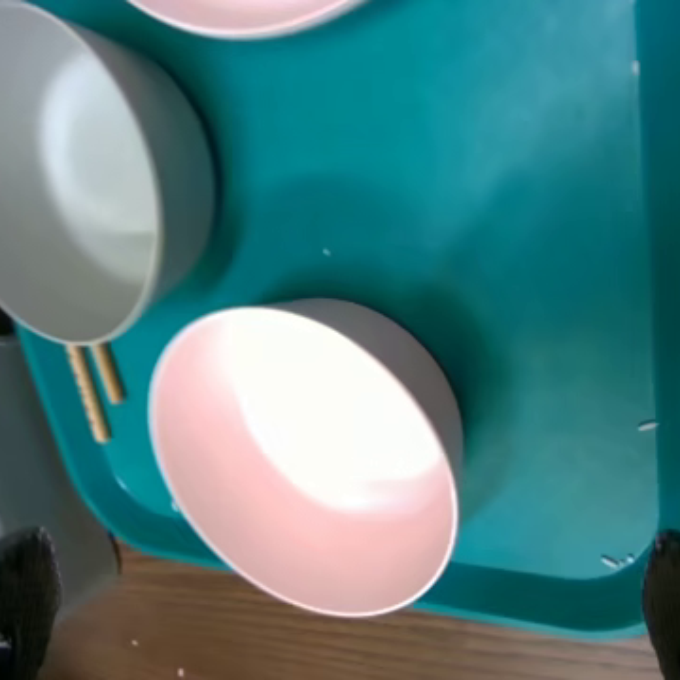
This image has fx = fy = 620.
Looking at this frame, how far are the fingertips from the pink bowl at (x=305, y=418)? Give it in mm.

Something like 163 mm.

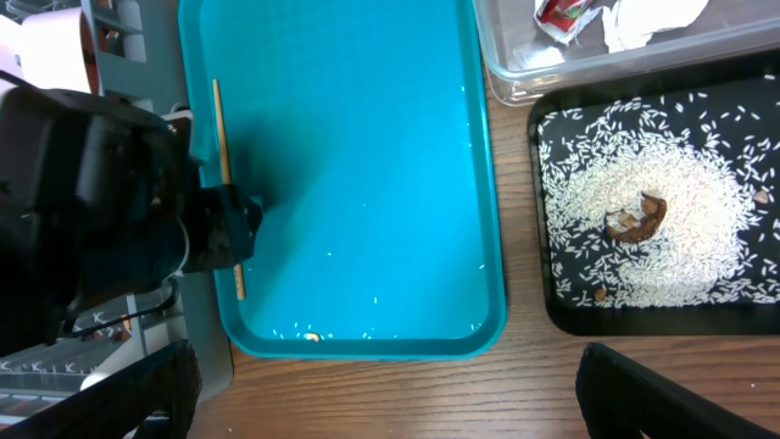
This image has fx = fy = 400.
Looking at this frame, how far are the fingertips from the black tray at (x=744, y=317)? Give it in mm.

Something like 335 mm.

